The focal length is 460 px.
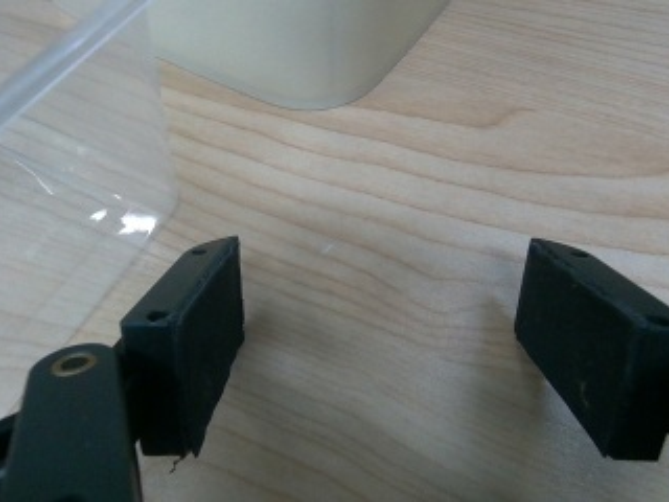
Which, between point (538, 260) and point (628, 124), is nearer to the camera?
point (538, 260)

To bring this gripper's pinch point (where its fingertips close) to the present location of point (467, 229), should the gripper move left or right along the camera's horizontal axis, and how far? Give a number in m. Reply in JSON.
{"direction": "right", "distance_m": 0.026}

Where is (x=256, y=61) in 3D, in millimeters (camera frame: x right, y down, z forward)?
(-23, -54, 131)

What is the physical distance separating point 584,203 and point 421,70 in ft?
0.22

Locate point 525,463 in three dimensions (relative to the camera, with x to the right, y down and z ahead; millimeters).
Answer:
(39, 43, 91)

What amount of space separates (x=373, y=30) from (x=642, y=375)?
0.10 metres

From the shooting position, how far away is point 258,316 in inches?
4.26

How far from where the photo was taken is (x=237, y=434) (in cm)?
9.5

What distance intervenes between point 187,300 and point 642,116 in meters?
0.14

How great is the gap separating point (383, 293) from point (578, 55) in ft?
0.37

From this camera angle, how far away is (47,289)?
0.11 metres

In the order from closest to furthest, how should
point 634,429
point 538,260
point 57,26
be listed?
1. point 634,429
2. point 538,260
3. point 57,26

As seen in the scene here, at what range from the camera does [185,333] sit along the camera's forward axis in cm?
6.4

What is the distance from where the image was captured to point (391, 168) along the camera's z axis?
0.425ft

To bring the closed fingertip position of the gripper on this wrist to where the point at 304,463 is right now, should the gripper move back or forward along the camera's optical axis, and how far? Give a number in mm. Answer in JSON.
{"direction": "back", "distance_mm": 20}

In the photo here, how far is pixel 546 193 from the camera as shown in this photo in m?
0.12

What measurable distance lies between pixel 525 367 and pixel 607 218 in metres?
0.05

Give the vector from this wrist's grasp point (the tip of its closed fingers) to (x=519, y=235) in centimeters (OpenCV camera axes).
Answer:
(3.9, -1.1, 0.6)

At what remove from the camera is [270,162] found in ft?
0.43

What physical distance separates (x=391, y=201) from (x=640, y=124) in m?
0.08

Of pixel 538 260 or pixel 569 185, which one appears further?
pixel 569 185

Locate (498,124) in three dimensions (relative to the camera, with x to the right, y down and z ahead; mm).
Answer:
(50, -38, 137)

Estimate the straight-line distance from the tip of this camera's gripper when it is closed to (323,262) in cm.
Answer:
1.3

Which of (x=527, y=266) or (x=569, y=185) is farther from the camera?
(x=569, y=185)

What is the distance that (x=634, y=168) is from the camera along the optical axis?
0.13 metres

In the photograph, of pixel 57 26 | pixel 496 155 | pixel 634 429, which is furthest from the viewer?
pixel 57 26

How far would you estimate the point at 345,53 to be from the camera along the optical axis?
12.4 cm
